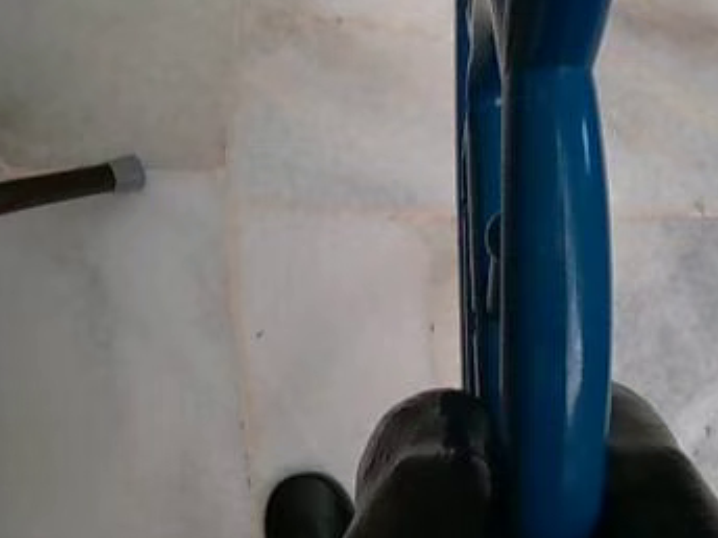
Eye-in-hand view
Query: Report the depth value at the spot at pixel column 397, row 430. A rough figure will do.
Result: 0.08 meters.
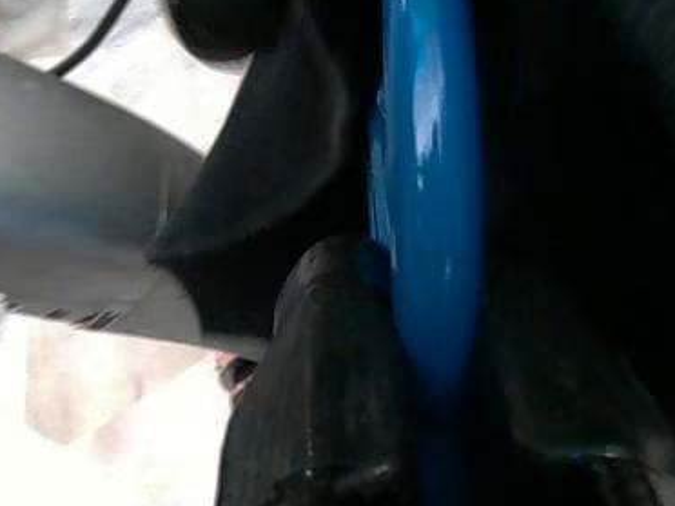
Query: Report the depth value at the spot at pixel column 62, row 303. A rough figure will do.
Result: 0.28 meters.
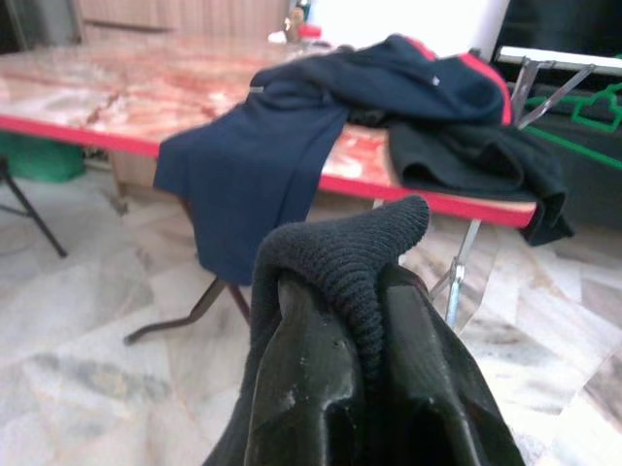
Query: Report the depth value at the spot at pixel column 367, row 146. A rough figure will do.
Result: 0.49 meters.
